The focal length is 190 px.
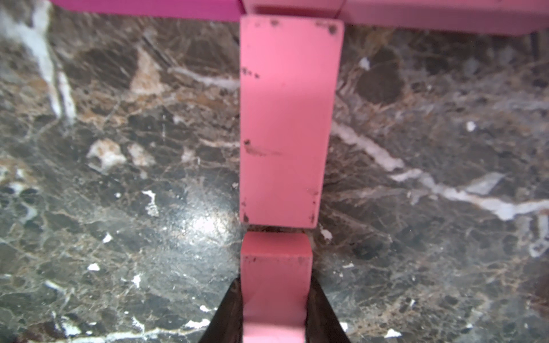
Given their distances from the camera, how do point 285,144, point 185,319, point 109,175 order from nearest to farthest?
point 285,144, point 109,175, point 185,319

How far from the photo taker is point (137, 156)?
0.265ft

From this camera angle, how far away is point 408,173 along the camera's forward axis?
0.078 meters

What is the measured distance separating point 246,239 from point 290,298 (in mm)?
29

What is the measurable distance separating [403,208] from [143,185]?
0.372ft

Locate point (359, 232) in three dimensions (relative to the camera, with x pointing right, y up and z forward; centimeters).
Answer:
(3.9, -2.4, 8.7)

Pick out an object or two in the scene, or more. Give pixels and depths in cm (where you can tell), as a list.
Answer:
- stem block [285, 118]: 6.0 cm
- table [118, 177]: 8.4 cm
- crossbar [148, 7]

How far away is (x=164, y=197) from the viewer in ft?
0.282

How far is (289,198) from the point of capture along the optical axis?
0.220 ft

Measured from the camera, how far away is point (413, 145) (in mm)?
75

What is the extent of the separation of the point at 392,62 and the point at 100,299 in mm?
174

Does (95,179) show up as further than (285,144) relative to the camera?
Yes

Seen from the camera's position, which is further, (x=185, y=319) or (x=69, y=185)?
(x=185, y=319)

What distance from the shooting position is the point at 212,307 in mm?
104

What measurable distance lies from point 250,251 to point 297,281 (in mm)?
22

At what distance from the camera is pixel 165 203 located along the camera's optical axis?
0.285 ft

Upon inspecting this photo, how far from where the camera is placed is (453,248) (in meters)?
0.088

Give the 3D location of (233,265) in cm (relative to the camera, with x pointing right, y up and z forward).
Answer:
(-1.9, -4.1, 9.5)
